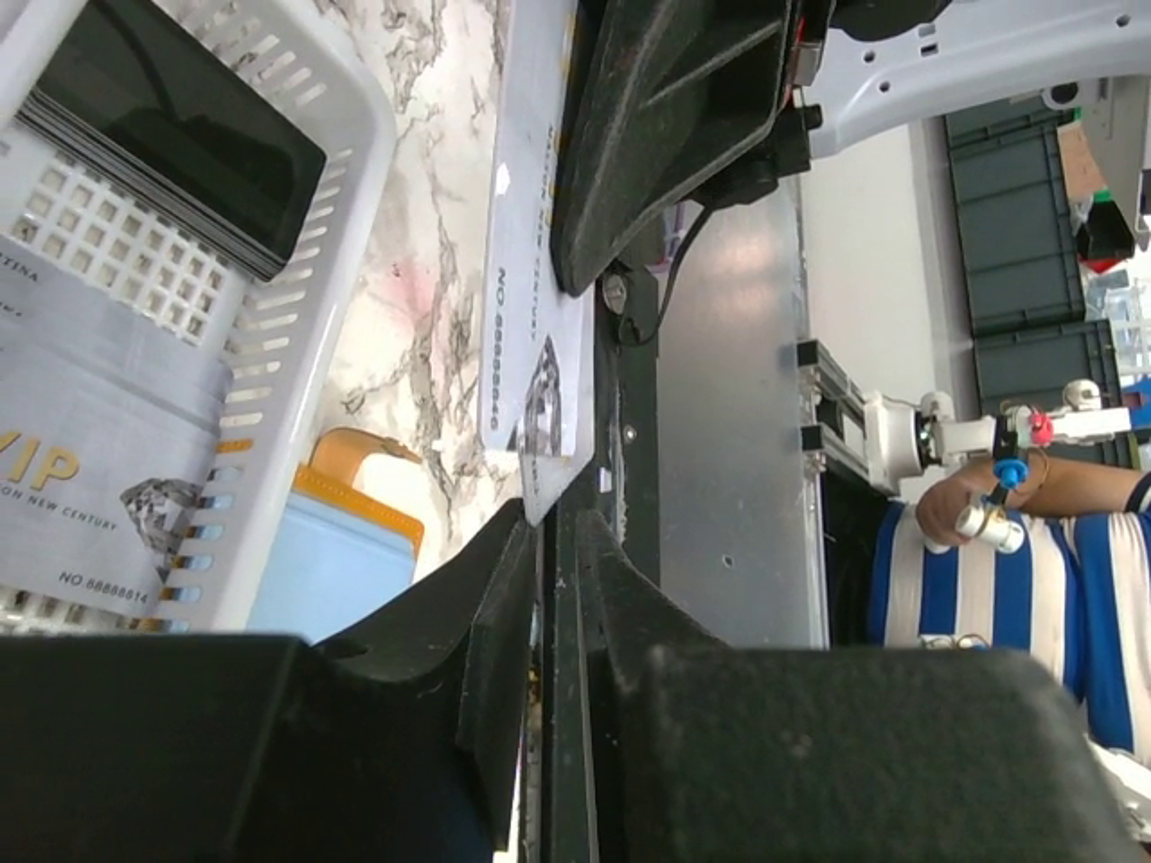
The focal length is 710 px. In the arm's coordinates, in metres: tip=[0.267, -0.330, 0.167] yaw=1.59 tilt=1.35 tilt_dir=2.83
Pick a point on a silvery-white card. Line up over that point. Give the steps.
Silvery-white card: at (533, 324)
Going straight down, the gripper lands at: (262, 564)
Offset right in the image ≈ -0.027 m, after correcting for the viewing angle (in raw pixels, the point is right of the landing spot)
Offset up in the image ≈ 0.032 m
Image right, in the arm's axes = (cos(yaw), sin(yaw)) = (cos(1.59), sin(1.59)) = (-0.019, 1.000)
Image up, in the arm's axes = (-sin(yaw), cos(yaw)) = (-1.000, -0.019)
Move = offset right × image right + offset up × image up = -0.027 × (-0.019, 1.000) + 0.032 × (-1.000, -0.019) = (-0.031, -0.028) m
Target = tip + move = (0.267, -0.330) + (-0.031, -0.028) = (0.236, -0.358) m
Length of the move = √((-0.031)² + (-0.028)²) = 0.042 m
Lined up already (within 0.02 m)? 0.042 ≥ 0.02, so no
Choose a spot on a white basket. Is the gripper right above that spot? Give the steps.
White basket: at (62, 207)
Going straight down, the gripper lands at: (262, 564)
Offset right in the image ≈ -0.060 m
Offset up in the image ≈ 0.101 m
Image right, in the arm's axes = (cos(yaw), sin(yaw)) = (cos(1.59), sin(1.59)) = (-0.019, 1.000)
Image up, in the arm's axes = (-sin(yaw), cos(yaw)) = (-1.000, -0.019)
Move = offset right × image right + offset up × image up = -0.060 × (-0.019, 1.000) + 0.101 × (-1.000, -0.019) = (-0.100, -0.062) m
Target = tip + move = (0.267, -0.330) + (-0.100, -0.062) = (0.167, -0.392) m
Length of the move = √((-0.100)² + (-0.062)²) = 0.118 m
Lined up (within 0.02 m)? 0.118 ≥ 0.02, so no
